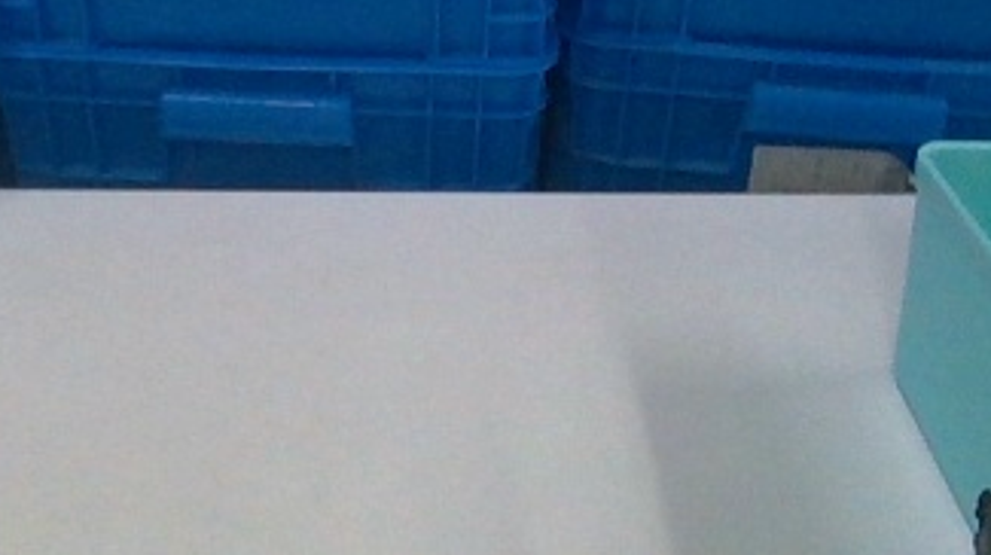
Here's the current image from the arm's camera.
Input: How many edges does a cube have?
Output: A cube has 12 edges.
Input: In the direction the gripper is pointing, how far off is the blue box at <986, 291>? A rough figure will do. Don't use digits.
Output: twenty-six centimetres
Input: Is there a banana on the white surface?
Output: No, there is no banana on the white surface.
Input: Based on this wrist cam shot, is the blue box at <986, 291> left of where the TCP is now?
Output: nope
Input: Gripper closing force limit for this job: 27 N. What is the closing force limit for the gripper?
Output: The gripper's closing force limit is 27 N.
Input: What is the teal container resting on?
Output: The white tabletop.
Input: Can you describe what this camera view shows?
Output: A plain white surface fills most of the view, with a soft shadow on its right side. Blue plastic bins stand behind it, and part of a light teal container is visible at the right edge.
